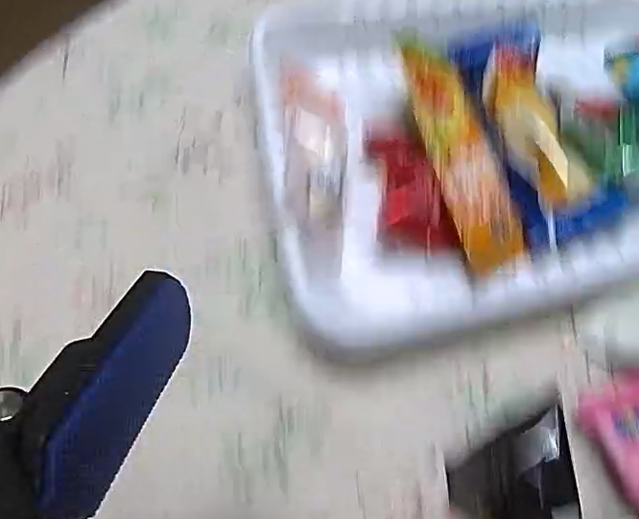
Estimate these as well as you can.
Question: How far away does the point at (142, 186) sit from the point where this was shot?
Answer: Estimated at 28.7 cm.

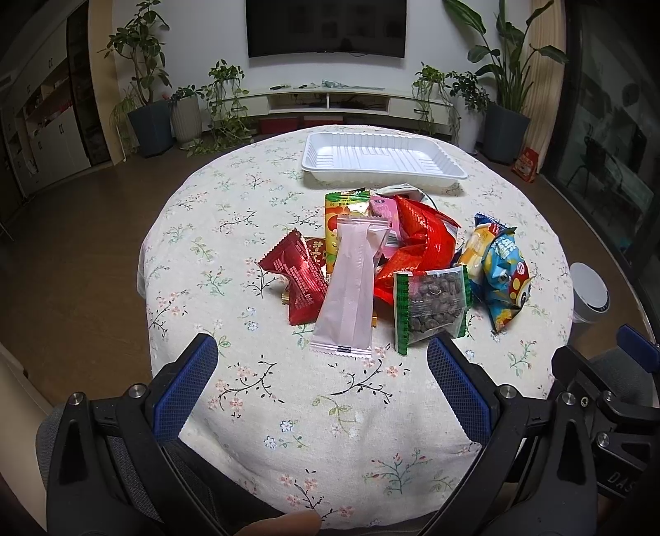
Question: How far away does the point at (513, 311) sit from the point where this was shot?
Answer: Estimated at 18.5 cm.

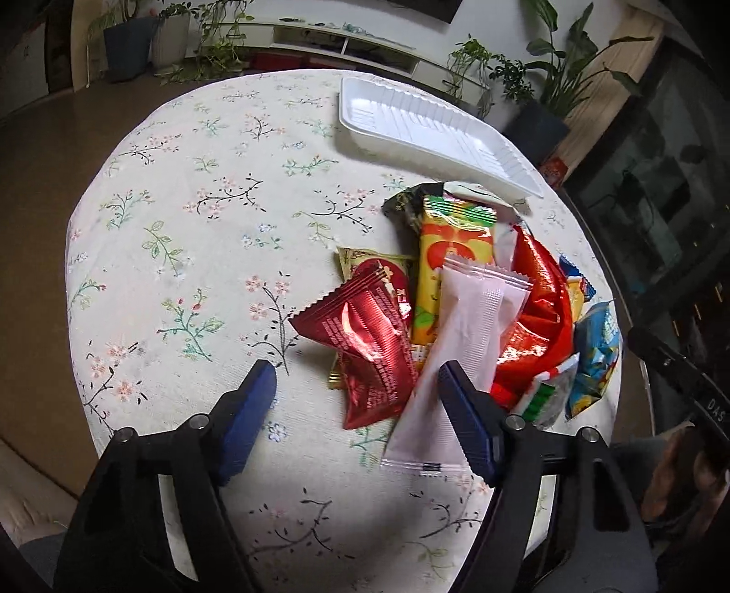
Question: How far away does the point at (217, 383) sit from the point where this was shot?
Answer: Estimated at 11.8 cm.

